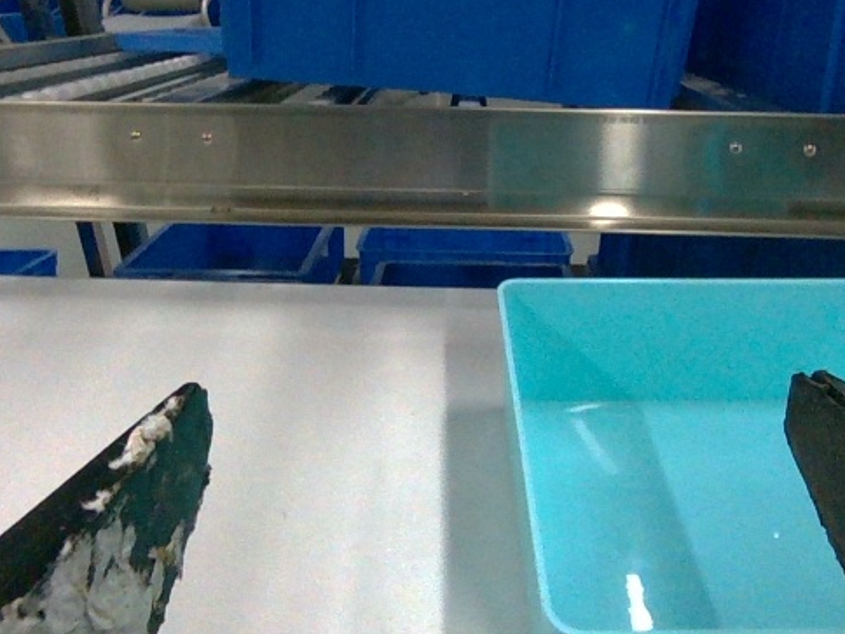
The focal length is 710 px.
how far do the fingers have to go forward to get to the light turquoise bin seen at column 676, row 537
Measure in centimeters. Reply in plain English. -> The gripper's remaining advance to be level with the light turquoise bin seen at column 676, row 537 is 18.9 cm.
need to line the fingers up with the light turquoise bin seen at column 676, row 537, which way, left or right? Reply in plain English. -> For alignment with the light turquoise bin seen at column 676, row 537, the direction of travel is right.
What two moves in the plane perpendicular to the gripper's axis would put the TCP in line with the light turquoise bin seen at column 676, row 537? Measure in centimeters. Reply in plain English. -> The sideways and vertical offset from the gripper's axis to the light turquoise bin seen at column 676, row 537 is 12.9 cm to the right and 28.2 cm down.
